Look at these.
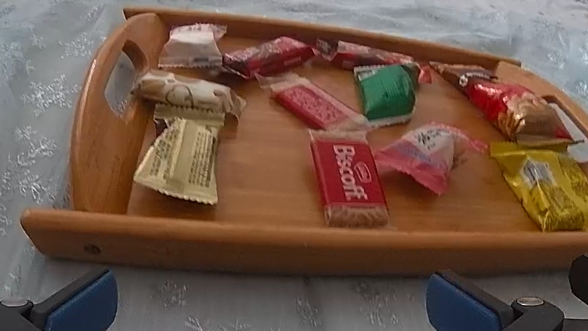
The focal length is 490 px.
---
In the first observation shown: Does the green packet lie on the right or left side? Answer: right
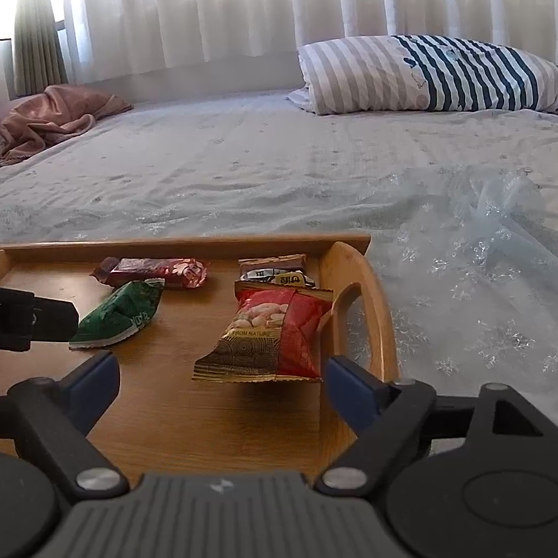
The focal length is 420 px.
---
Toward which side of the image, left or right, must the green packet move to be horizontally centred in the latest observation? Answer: right
